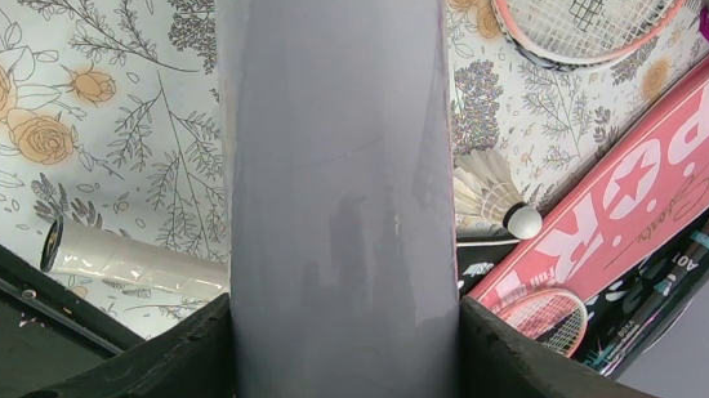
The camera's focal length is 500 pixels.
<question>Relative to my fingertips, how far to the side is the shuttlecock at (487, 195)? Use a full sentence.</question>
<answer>The left/right gap between the gripper fingers and the shuttlecock at (487, 195) measures 111 millimetres to the right.</answer>
